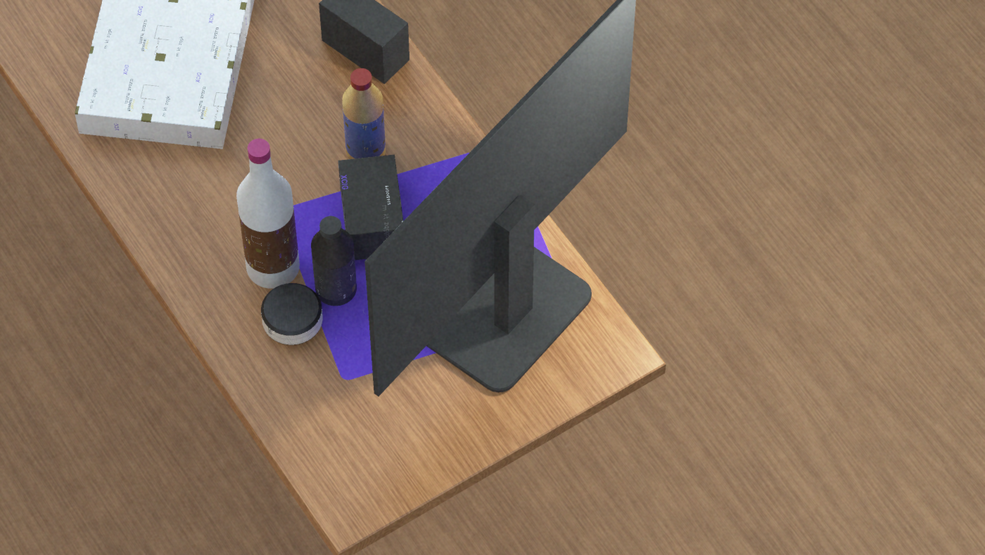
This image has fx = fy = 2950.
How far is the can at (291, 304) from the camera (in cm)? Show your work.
True size ≈ 8.9 cm
Edges: (291, 283), (291, 344)
Size in the image = 344 − 283 = 61 px
Distance = focal length × true size ÷ size in the image = 2950 × 8.9 ÷ 61 = 430.4 cm
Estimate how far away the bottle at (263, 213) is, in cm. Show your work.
True size ≈ 7.4 cm
Edges: (239, 216), (293, 210)
Size in the image = √((293 − 239)² + (216 − 210)²) = 54 px
Distance = focal length × true size ÷ size in the image = 2950 × 7.4 ÷ 54 = 404.3 cm
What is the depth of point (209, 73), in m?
4.299
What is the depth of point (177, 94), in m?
4.280
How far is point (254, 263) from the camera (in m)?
4.126
